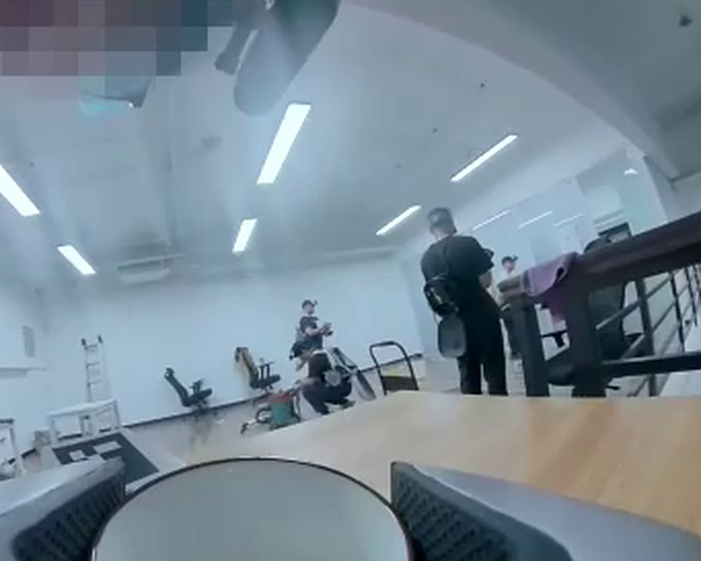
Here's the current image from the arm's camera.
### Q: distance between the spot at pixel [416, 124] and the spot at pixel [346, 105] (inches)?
Around 46.9 in, point to point.

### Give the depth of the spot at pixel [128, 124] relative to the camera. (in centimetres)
Approximately 246.9 cm.

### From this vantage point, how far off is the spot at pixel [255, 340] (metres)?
Depth: 5.734 m.

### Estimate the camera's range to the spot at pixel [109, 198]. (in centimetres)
Somewhere near 319.1 cm.

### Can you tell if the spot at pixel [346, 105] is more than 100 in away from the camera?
Yes

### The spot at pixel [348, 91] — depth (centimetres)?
342.0 cm from the camera.

